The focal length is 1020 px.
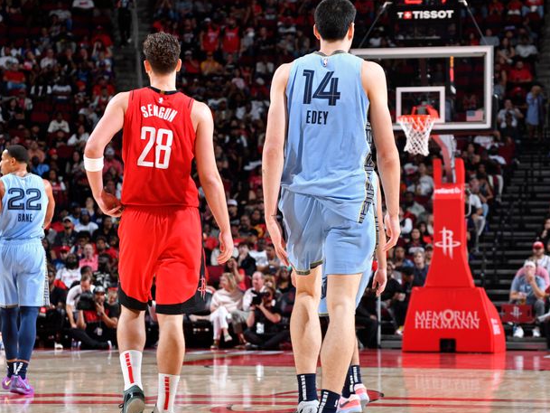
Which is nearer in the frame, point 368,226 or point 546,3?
point 368,226

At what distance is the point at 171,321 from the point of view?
5358 millimetres

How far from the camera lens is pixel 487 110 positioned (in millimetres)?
13286

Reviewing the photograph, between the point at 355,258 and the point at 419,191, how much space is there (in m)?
13.9

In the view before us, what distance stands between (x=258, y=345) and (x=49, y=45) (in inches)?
485

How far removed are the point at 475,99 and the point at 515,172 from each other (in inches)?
282

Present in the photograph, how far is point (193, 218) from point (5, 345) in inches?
136

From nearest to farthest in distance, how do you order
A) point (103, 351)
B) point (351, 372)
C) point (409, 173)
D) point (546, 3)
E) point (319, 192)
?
point (319, 192) → point (351, 372) → point (103, 351) → point (409, 173) → point (546, 3)

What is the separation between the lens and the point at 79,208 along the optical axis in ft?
63.3

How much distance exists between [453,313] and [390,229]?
27.7ft

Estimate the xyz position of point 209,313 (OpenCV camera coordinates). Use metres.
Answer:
(-1.01, 1.65, 15.78)

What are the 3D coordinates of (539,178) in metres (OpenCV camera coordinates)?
(5.15, -0.54, 19.74)

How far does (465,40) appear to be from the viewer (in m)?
20.7

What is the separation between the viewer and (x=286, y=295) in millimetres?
15119

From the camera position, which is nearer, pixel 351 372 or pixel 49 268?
pixel 351 372

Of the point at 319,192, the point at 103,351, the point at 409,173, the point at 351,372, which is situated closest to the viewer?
the point at 319,192

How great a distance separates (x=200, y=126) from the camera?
5572mm

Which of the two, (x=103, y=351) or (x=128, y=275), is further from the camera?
(x=103, y=351)

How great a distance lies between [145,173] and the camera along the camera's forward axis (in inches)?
215

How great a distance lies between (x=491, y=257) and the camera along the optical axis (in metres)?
17.9

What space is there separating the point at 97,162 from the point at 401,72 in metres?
8.81

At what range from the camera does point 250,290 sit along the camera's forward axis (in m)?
15.3

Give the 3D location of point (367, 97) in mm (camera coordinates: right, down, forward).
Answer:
(462, -548, 5100)
